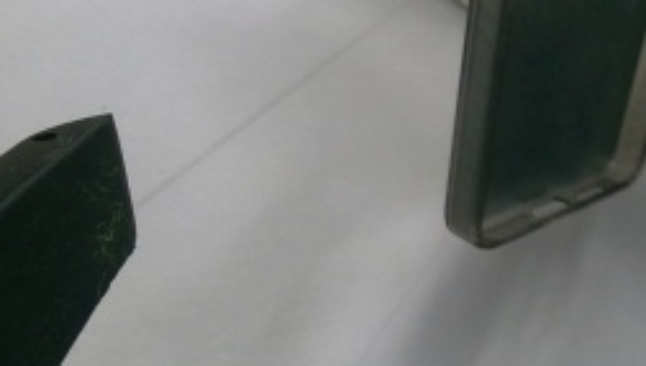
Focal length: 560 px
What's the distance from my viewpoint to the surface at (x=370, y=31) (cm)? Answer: Maybe 28.7 centimetres.
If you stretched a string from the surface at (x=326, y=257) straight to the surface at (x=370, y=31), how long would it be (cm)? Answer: I'd say 13.7 centimetres.
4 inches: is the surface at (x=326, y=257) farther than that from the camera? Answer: Yes.
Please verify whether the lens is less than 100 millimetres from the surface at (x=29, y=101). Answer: No.
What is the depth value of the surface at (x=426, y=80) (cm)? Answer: About 27.5 centimetres from the camera.
